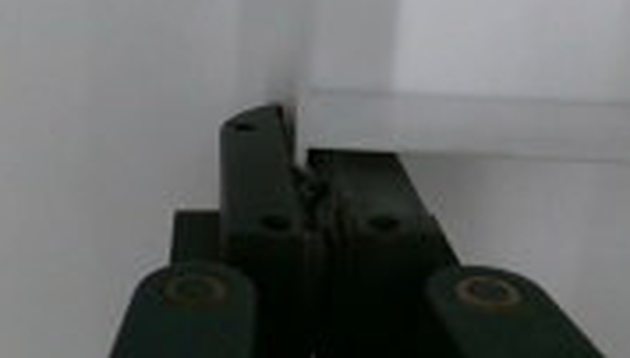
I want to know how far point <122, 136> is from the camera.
Approx. 6.7 in
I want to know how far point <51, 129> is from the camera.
Approx. 6.7 in
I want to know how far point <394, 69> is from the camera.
Approx. 6.1 in
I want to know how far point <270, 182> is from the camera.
Approx. 3.8 in
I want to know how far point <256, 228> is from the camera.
Approx. 3.3 in
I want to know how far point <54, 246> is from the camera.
Approx. 7.1 in
